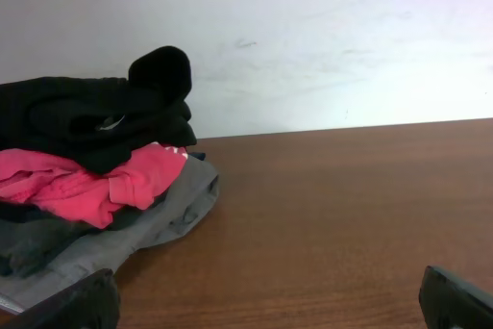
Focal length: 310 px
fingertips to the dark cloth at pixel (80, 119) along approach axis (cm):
22.6
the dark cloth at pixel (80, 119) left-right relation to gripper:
left
